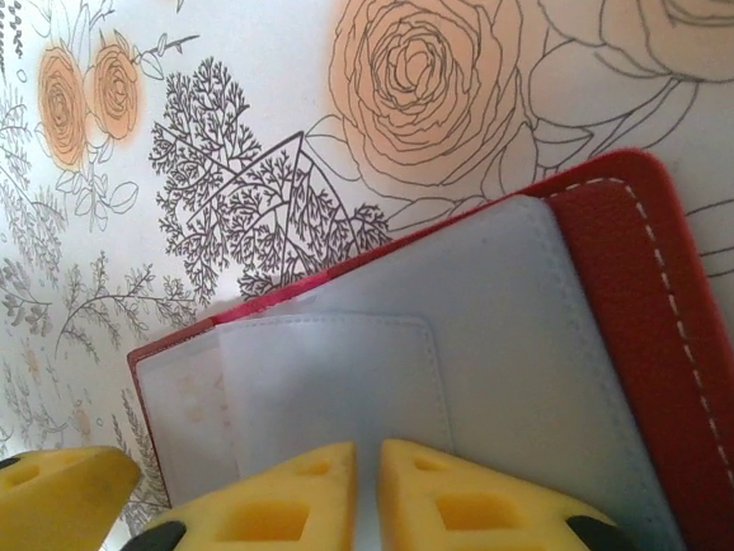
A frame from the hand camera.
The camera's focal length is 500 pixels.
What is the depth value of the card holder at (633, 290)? 5.9 cm
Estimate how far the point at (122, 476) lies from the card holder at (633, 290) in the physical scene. 16.3 cm
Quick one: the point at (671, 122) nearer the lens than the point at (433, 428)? yes
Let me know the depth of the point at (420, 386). 8.3 cm
